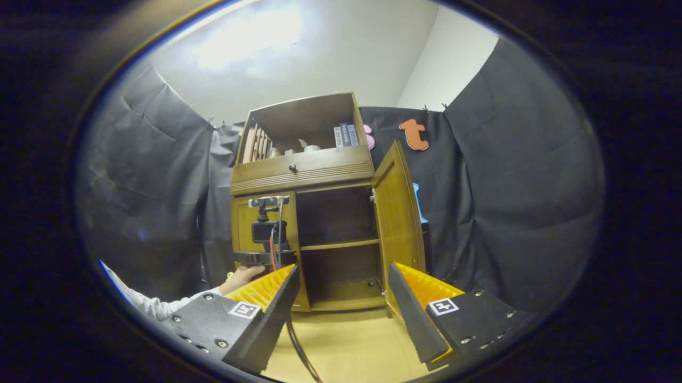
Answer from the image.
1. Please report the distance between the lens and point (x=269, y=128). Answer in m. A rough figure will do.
The depth is 0.96 metres.
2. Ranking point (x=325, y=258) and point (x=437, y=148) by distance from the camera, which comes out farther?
Point (x=437, y=148) is further away.
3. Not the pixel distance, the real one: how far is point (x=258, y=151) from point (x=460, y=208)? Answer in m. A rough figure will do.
Roughly 1.29 metres.
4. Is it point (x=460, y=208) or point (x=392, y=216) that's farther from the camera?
I'd go with point (x=460, y=208).
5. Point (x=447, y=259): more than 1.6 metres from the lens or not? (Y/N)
N
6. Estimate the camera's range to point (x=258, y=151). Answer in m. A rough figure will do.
0.91 metres.
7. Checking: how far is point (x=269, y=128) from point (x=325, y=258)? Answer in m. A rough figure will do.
About 0.96 metres.
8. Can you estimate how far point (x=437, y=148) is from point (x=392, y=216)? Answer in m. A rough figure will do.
They're about 0.94 metres apart.
